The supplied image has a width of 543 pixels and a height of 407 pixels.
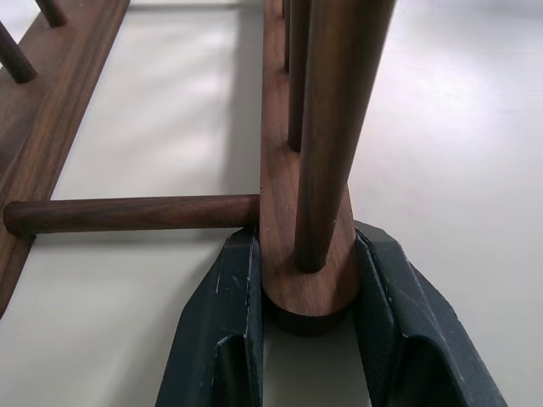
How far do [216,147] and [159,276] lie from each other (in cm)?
5.3

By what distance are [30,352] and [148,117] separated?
93 millimetres

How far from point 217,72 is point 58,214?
0.10m

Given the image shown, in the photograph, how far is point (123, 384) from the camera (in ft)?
0.27

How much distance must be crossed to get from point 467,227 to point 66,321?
4.82 inches

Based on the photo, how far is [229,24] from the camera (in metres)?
0.18

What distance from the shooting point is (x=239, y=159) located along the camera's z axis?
124 millimetres

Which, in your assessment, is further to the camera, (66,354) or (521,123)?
(521,123)

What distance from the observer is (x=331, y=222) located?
0.07 m

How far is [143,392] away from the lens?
0.262 ft

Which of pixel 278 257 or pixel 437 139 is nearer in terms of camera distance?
pixel 278 257

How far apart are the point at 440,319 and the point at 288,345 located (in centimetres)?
4.0

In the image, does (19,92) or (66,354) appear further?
(19,92)

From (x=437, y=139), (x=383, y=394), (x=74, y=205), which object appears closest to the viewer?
(x=383, y=394)

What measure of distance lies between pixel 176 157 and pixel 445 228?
96mm

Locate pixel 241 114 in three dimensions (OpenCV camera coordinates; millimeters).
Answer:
(-13, -38, 138)

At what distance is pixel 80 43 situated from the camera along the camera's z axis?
0.15 metres

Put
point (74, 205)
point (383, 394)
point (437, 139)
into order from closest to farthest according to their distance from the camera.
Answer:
1. point (383, 394)
2. point (74, 205)
3. point (437, 139)

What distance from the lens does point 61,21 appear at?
0.500 ft

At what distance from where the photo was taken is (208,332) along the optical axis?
2.39 inches

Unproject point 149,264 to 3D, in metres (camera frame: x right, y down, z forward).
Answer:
(-0.037, 0.018, 0.101)

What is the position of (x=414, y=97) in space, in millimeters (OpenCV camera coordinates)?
(61, -46, 143)

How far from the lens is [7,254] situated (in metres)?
0.09
